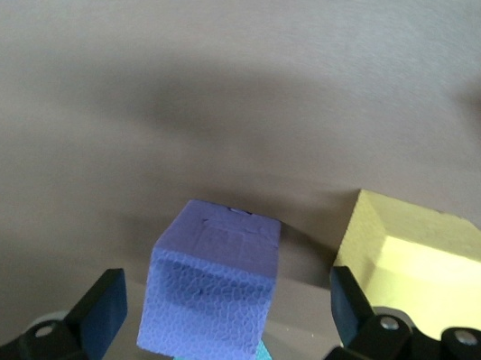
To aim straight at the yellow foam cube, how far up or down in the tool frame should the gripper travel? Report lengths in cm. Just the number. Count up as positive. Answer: +1.4
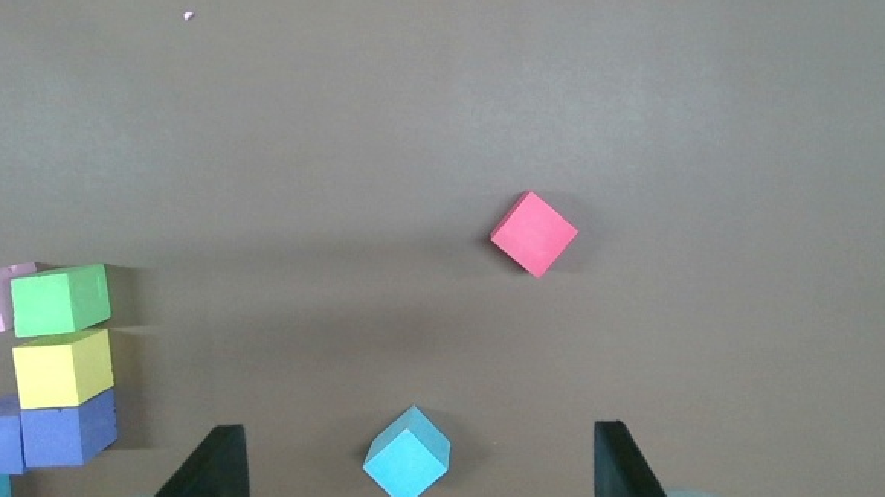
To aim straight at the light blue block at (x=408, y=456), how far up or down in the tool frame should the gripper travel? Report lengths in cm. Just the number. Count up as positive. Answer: -22.1
